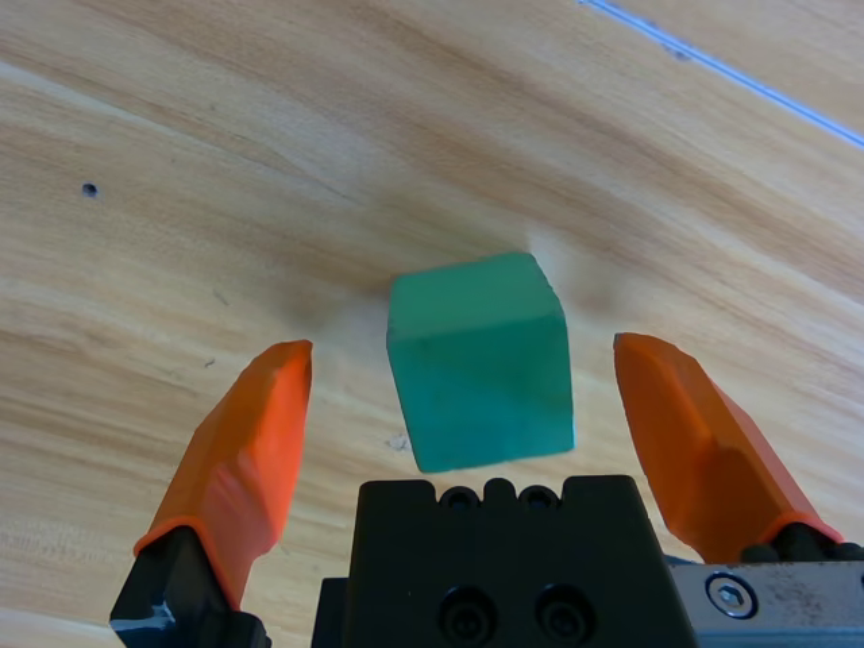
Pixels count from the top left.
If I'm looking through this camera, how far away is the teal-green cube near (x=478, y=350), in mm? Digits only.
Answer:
120
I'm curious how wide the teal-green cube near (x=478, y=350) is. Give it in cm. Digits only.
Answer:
4.0
